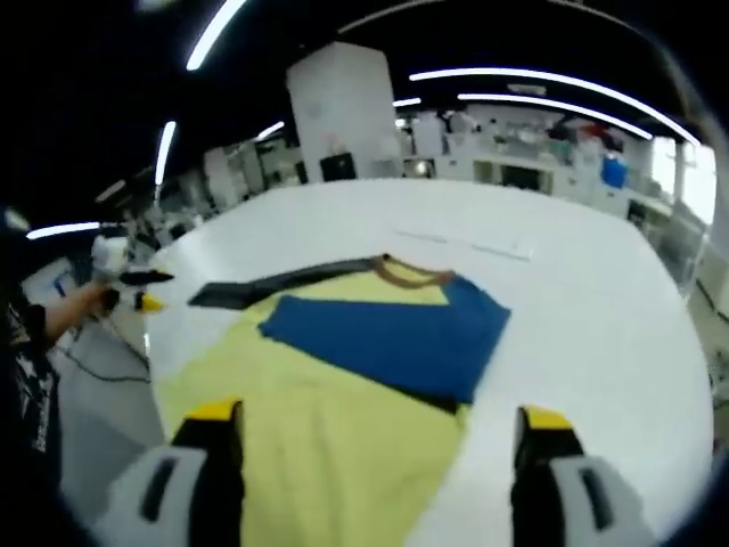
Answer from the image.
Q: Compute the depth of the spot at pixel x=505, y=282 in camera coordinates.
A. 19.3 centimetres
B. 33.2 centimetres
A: B
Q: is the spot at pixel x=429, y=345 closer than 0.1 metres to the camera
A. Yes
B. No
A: B
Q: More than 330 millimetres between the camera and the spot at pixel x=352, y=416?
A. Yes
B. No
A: B
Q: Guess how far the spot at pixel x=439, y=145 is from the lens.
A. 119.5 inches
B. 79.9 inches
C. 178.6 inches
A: B
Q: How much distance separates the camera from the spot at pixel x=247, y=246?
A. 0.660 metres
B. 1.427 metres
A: A
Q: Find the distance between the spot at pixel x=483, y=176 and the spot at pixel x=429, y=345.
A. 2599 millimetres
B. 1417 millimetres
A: A
